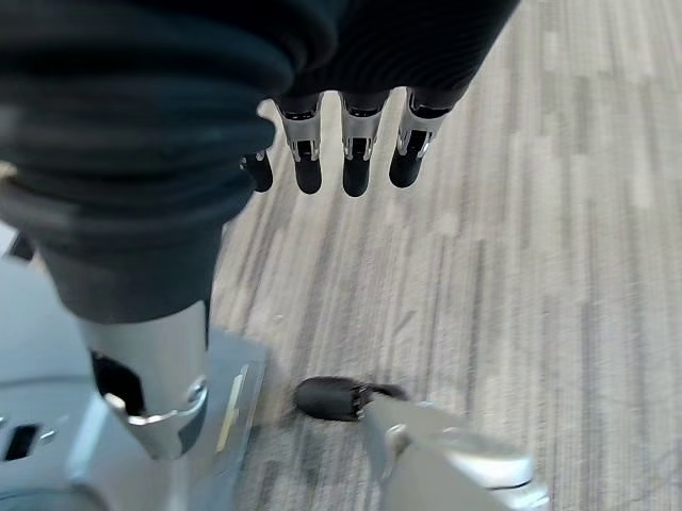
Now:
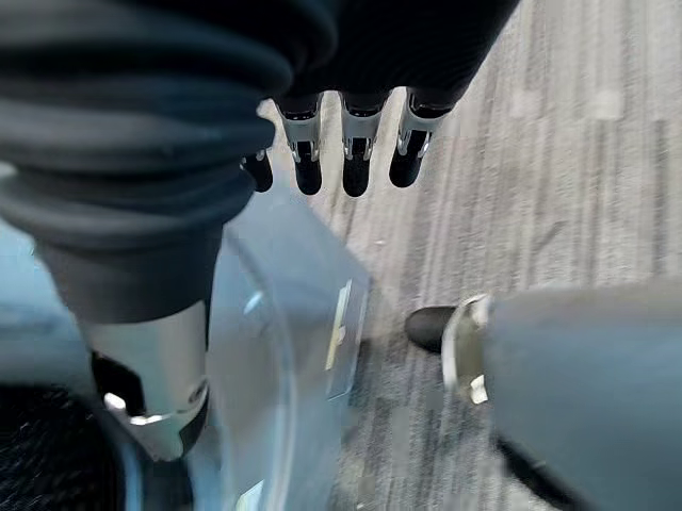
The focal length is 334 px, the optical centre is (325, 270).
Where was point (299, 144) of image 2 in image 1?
on the gripper
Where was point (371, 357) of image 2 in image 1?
[263, 423]
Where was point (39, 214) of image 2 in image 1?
on the gripper
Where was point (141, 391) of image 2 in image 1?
on the gripper
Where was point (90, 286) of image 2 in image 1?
on the gripper
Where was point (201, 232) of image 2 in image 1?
on the gripper
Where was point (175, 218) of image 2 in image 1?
on the gripper
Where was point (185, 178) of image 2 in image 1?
on the gripper
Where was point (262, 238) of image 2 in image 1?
hidden
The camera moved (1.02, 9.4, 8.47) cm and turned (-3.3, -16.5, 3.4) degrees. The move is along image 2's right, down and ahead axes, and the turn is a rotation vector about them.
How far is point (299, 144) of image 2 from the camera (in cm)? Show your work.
Same point in image 1: it moves with the camera, so can't triangulate
Depth ~ 15.0 cm
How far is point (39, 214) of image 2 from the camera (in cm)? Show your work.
Same point in image 1: it moves with the camera, so can't triangulate
Depth ~ 4.5 cm
